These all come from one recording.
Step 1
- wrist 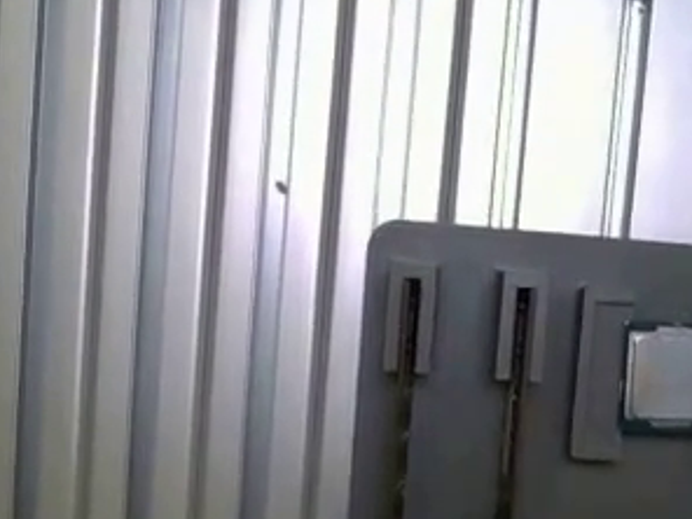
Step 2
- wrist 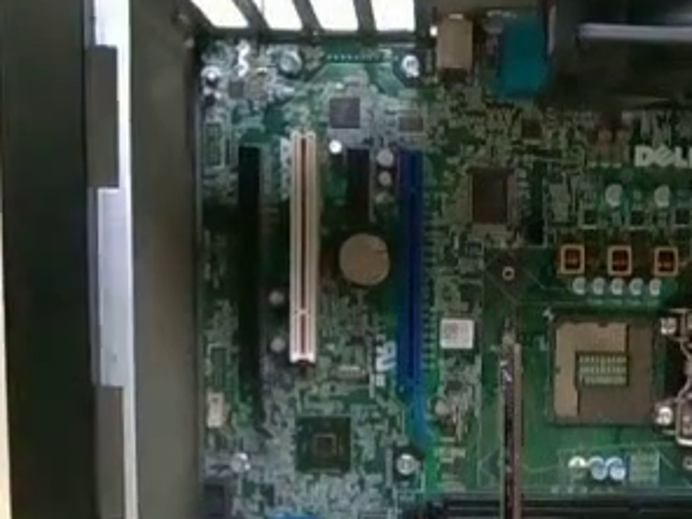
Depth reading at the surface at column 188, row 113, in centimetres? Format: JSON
{"value_cm": 36.5}

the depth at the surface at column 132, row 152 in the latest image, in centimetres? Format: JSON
{"value_cm": 22.3}

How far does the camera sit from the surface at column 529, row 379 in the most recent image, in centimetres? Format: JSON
{"value_cm": 35.8}

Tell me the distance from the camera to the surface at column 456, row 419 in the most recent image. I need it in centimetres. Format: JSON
{"value_cm": 36.1}

